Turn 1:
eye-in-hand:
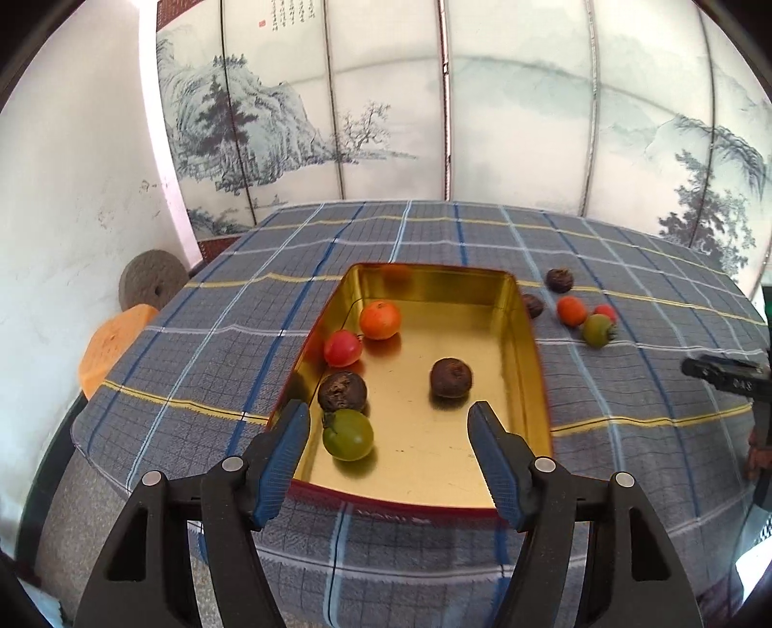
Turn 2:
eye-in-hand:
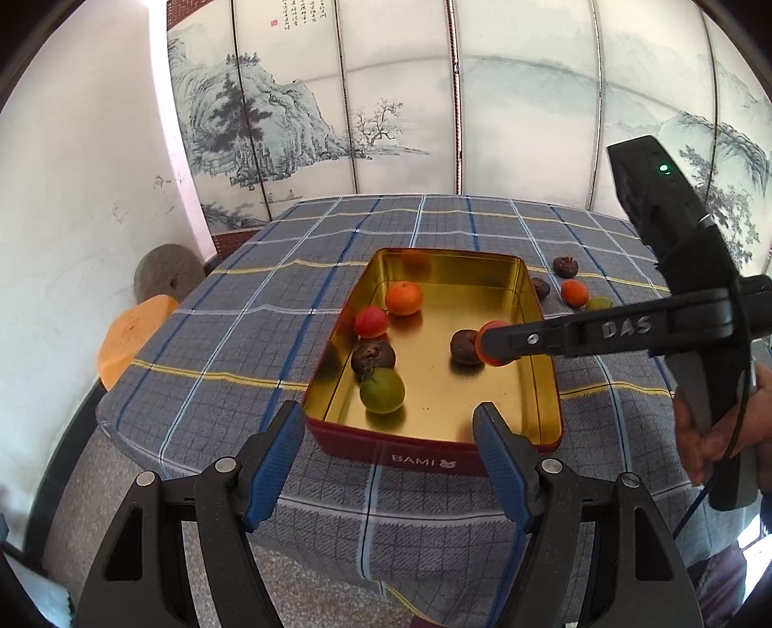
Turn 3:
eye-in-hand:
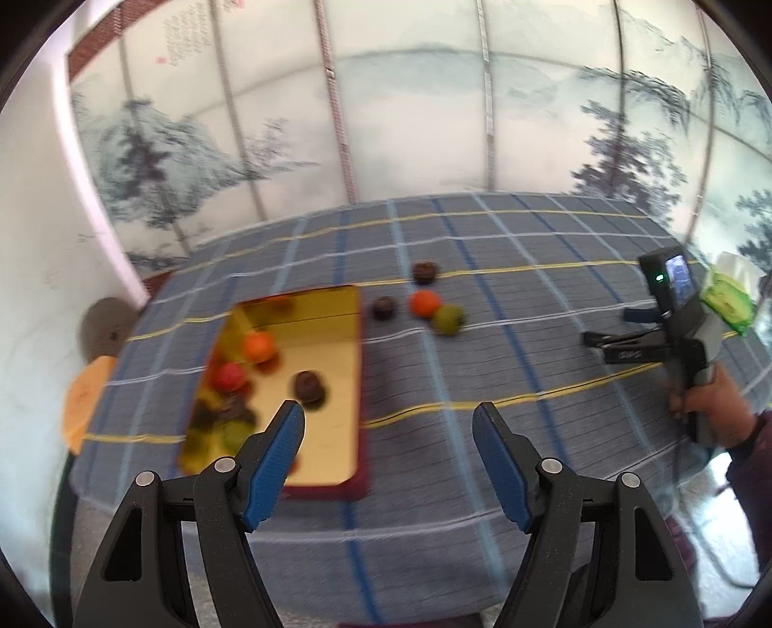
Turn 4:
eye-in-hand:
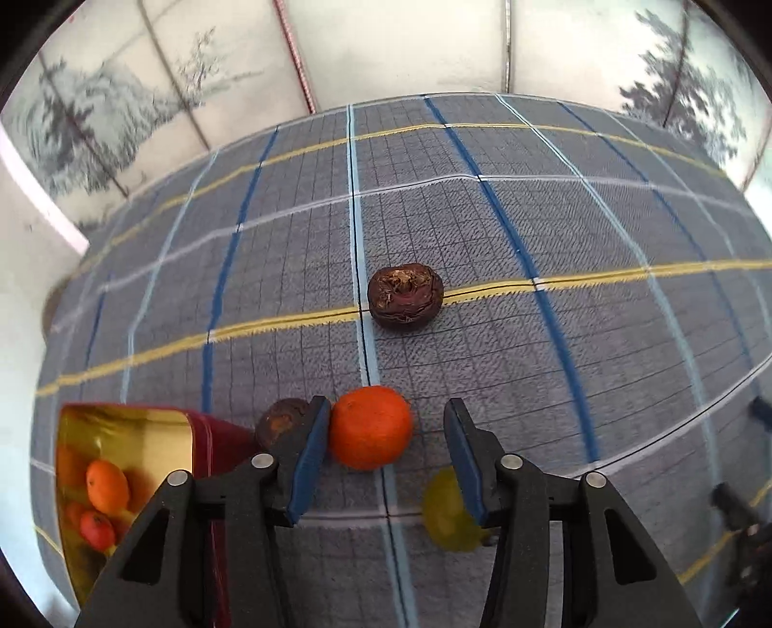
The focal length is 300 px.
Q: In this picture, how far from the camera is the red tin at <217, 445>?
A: 0.10 m
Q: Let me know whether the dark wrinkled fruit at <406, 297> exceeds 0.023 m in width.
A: yes
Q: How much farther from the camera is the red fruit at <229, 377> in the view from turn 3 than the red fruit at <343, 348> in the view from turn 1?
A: 0.05 m
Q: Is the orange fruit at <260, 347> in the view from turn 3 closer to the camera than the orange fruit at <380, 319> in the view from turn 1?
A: no
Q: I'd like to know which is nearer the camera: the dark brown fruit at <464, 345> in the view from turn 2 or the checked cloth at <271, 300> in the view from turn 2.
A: the dark brown fruit
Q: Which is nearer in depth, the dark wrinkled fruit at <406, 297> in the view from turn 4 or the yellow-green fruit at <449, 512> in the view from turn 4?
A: the yellow-green fruit
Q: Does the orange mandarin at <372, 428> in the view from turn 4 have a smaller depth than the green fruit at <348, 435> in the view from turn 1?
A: yes
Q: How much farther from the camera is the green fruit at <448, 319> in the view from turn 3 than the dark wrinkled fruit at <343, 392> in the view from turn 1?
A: 0.11 m
